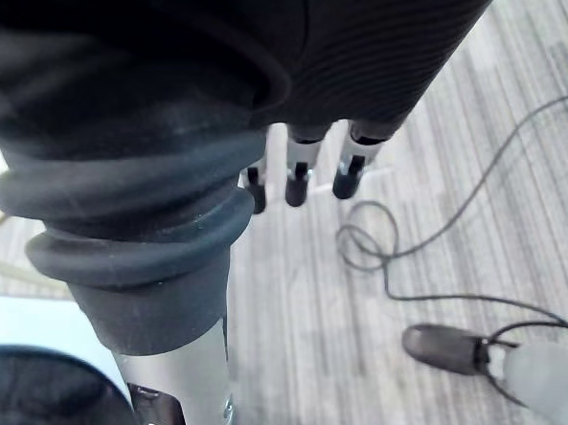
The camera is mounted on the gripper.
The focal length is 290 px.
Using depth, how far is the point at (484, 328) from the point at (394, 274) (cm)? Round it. I'd say 16 centimetres.
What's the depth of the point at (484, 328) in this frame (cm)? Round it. Its depth is about 50 centimetres.
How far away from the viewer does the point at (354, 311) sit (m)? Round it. It's 0.58 metres away.
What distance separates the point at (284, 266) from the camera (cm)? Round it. 66 centimetres.
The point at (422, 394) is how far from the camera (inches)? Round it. Somewhere near 20 inches.
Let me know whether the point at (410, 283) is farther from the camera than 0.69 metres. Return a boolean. False
